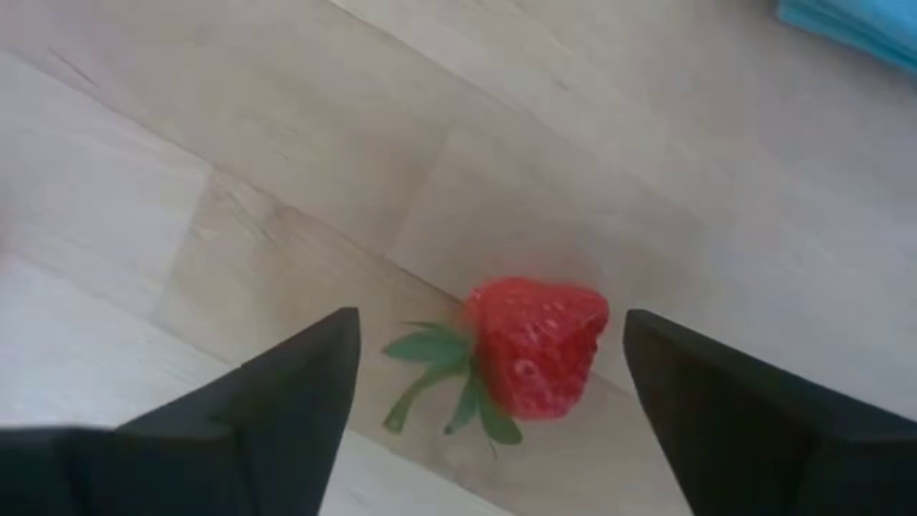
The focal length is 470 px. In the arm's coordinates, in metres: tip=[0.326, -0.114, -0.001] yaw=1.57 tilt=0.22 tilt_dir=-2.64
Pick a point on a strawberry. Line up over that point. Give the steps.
Strawberry: pixel (535, 344)
Where the gripper would land: (502, 338)
Error right in the image ≈ 0.007 m
Error up in the image ≈ 0.002 m
Image right, in the arm's axes = (cos(yaw), sin(yaw)) = (cos(1.57), sin(1.57)) = (0.001, 1.000)
Image up, in the arm's axes = (-sin(yaw), cos(yaw)) = (-1.000, 0.001)
Move = error right · image right + error up · image up = 0.007 · (0.001, 1.000) + 0.002 · (-1.000, 0.001) = (-0.002, 0.007) m
New position = tip + move = (0.326, -0.114) + (-0.002, 0.007) = (0.324, -0.107) m
Distance to move = √((-0.002)² + 0.007²) = 0.007 m
Lined up already (within 0.02 m)? 0.007 < 0.02, so yes
